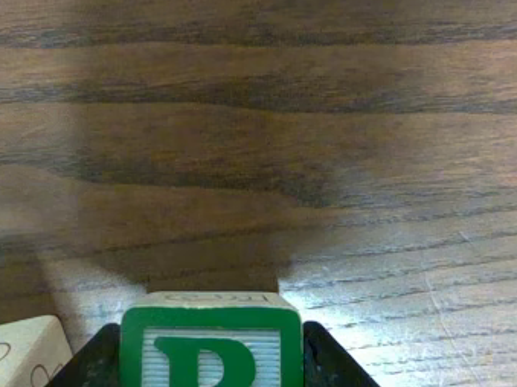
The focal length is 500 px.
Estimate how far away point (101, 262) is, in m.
0.111
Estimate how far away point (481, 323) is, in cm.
11.1
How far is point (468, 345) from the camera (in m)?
0.112
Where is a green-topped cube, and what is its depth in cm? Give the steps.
Pixel: (211, 343)
Edges: (121, 371), (301, 371)
Size in the image = 301 − 121 = 180 px
Real size ≈ 2.9 cm
Depth = focal length × real size ÷ size in the image = 500 × 2.9 ÷ 180 = 8.1 cm
